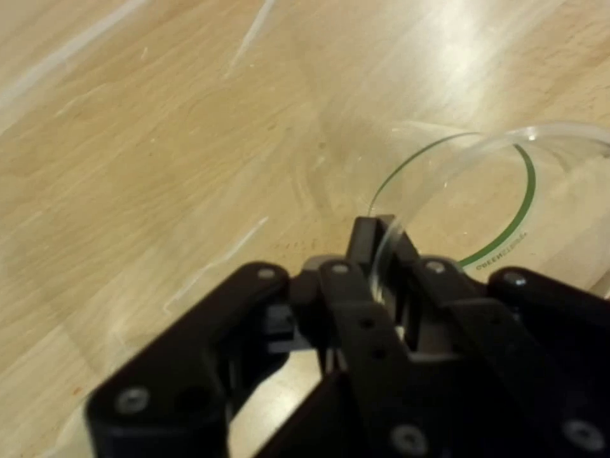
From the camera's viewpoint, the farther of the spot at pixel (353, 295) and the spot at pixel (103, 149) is the spot at pixel (103, 149).
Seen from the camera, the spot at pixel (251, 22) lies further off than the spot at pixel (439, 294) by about 140 mm.
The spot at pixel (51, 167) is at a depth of 250 mm.
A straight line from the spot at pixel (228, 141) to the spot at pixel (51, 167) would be 95 mm long.
